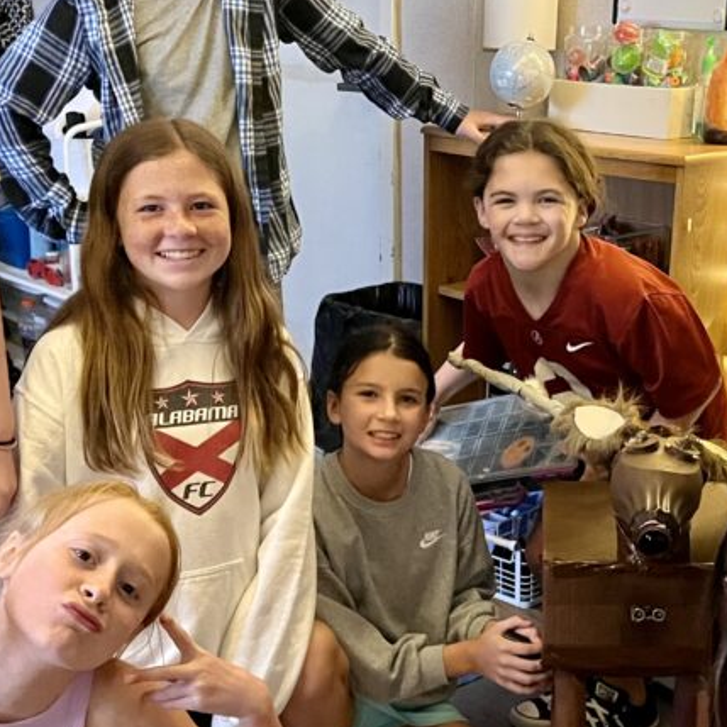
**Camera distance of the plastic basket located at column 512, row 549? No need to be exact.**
Estimated at 2.5 metres.

